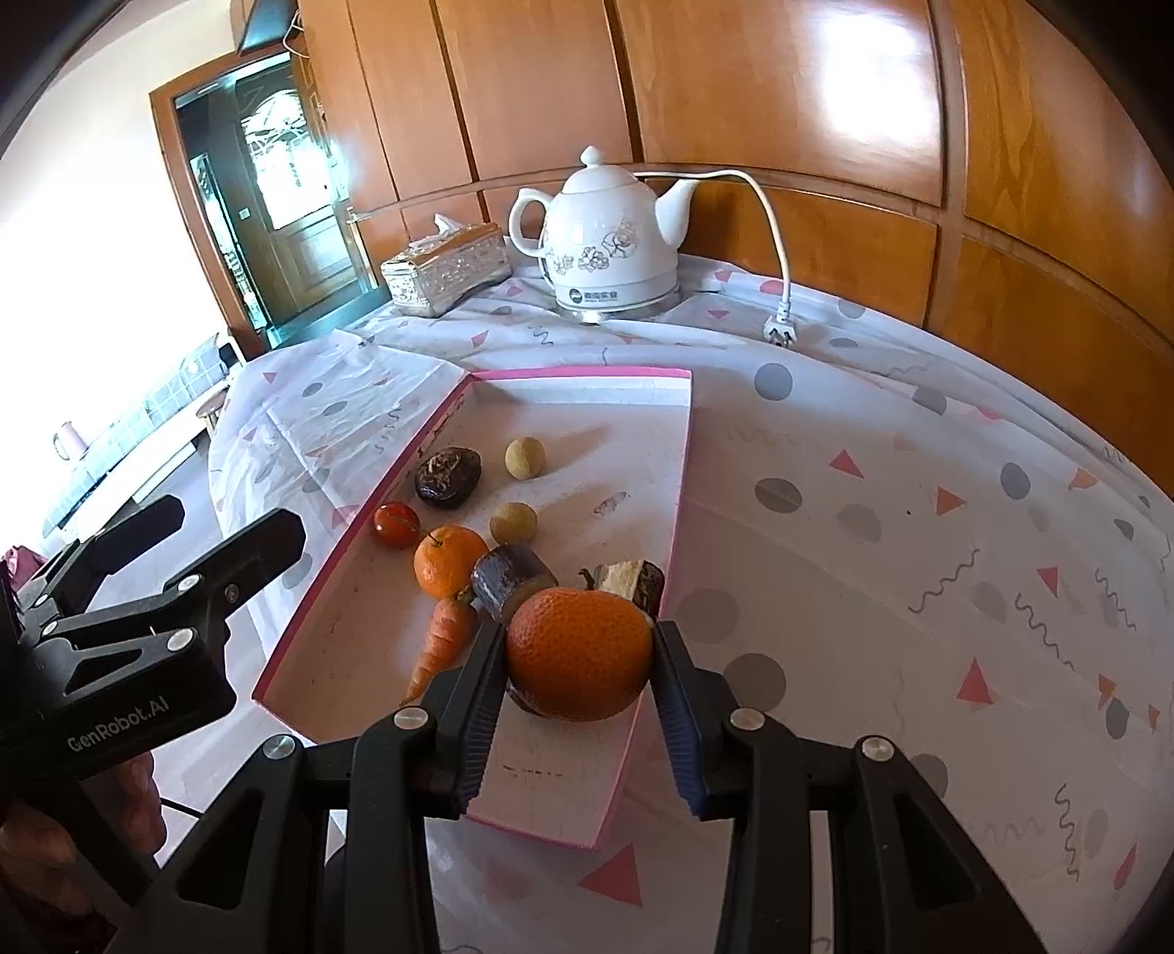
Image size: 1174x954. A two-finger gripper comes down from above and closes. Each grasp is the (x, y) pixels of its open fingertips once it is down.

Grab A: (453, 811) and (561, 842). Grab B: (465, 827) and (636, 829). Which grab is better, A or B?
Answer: B

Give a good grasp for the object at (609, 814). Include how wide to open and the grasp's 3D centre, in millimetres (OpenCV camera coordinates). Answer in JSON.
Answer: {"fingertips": [[541, 788], [604, 891]], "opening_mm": 51, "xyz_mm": [-2, 127, 142]}

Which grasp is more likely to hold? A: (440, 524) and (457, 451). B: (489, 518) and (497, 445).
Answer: A

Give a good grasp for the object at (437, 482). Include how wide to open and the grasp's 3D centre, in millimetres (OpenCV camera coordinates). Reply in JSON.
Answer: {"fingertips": [[406, 506], [498, 463]], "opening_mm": 68, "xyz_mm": [-82, -18, 293]}

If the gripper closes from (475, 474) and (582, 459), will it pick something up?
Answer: No

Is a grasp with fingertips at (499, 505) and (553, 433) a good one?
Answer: Yes

